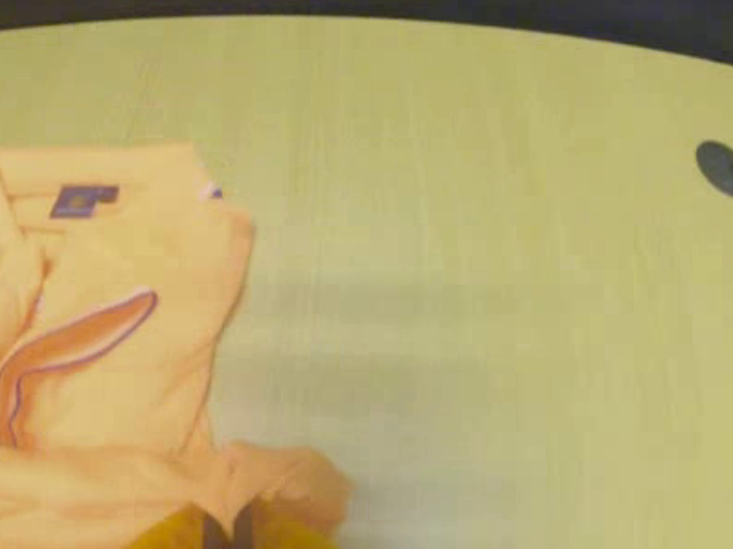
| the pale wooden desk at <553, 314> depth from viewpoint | 35.5 centimeters |
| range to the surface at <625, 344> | 34.6 centimeters |
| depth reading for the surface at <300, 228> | 37.9 centimeters |
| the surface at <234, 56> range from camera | 47.2 centimeters |
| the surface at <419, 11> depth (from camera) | 50.0 centimeters |
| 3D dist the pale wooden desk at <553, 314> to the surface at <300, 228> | 17.4 centimeters |
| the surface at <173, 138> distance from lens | 41.6 centimeters |
